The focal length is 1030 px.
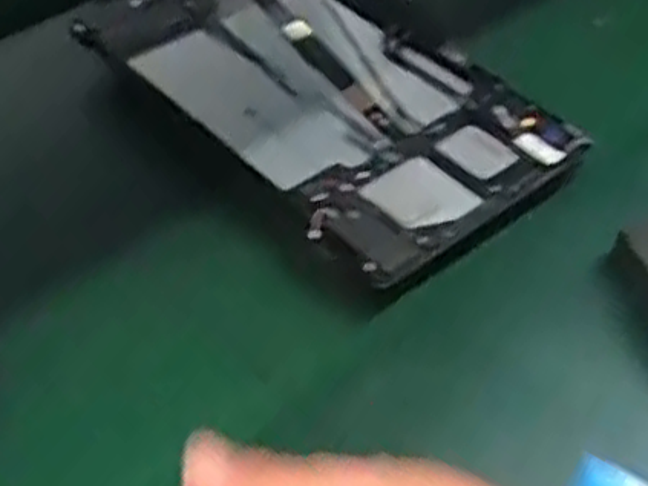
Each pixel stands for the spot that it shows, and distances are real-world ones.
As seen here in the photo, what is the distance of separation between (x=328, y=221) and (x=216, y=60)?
131mm

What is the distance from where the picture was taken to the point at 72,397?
0.409m

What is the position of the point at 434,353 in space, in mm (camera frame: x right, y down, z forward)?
(47, 47, 440)

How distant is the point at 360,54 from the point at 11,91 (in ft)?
0.594

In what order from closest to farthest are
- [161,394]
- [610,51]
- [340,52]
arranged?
[161,394] < [340,52] < [610,51]

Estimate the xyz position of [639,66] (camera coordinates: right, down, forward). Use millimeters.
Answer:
(244, -136, 801)

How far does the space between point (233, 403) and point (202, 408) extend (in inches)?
0.55

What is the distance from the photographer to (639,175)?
1.624ft

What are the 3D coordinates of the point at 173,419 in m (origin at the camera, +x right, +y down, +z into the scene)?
(-0.059, 0.069, 0.402)

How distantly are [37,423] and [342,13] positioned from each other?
11.60 inches

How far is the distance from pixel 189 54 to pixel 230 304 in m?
0.154

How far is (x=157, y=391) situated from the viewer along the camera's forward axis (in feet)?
1.356

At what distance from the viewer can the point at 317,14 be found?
0.564 meters

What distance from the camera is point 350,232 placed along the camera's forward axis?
1.466ft

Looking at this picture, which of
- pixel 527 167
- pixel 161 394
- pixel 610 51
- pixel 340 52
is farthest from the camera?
pixel 610 51

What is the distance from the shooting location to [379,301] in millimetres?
438

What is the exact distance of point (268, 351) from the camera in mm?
433

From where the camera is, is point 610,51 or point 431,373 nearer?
point 431,373

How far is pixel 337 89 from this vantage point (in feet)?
1.708

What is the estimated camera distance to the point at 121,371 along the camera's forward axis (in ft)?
1.382

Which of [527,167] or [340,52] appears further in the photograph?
[340,52]

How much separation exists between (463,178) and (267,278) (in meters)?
0.107
